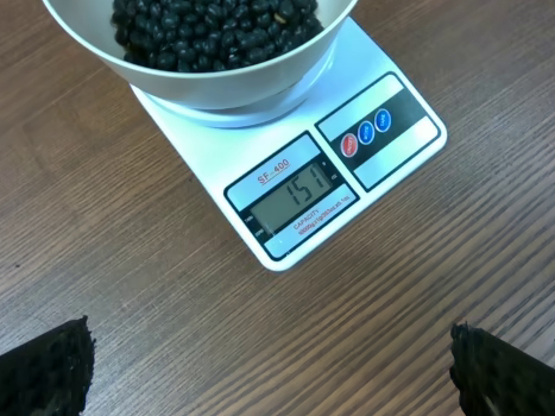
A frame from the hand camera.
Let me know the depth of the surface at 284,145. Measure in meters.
0.245 m

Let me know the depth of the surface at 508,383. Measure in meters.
0.077 m

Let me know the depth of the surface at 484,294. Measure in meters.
0.247 m

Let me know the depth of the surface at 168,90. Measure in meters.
0.184 m

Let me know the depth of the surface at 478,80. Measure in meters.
0.283 m

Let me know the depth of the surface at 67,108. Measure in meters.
0.276 m

